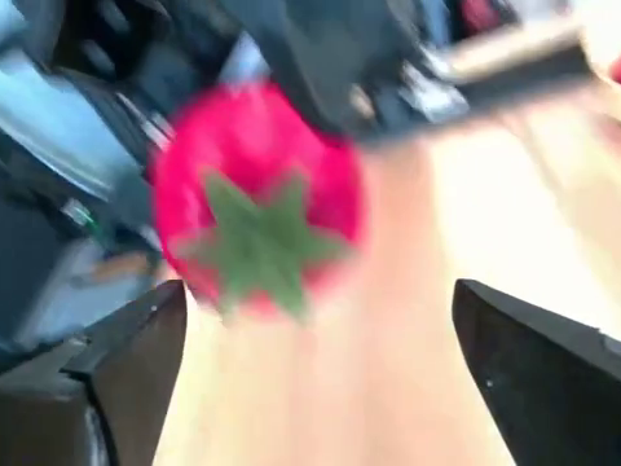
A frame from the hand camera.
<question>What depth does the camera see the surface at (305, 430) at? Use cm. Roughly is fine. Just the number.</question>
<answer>34</answer>
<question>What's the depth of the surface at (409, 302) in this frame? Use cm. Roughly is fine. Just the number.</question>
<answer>40</answer>
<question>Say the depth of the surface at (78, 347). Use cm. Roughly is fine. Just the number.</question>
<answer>7</answer>
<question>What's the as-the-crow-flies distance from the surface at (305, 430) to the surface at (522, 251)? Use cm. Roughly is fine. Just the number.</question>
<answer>25</answer>
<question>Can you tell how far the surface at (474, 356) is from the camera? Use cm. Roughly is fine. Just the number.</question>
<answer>10</answer>
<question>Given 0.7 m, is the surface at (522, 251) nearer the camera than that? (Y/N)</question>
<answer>Y</answer>
